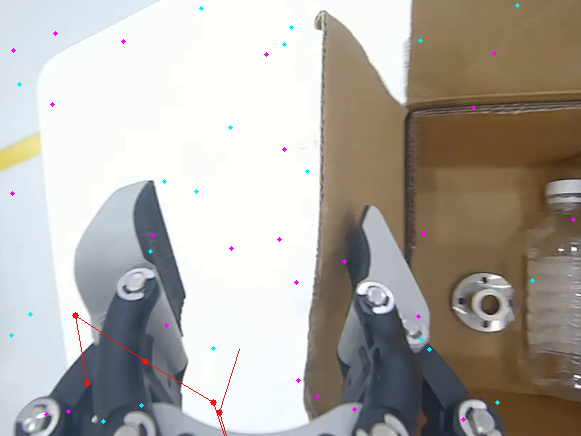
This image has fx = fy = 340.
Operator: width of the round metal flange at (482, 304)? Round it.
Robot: 5 centimetres
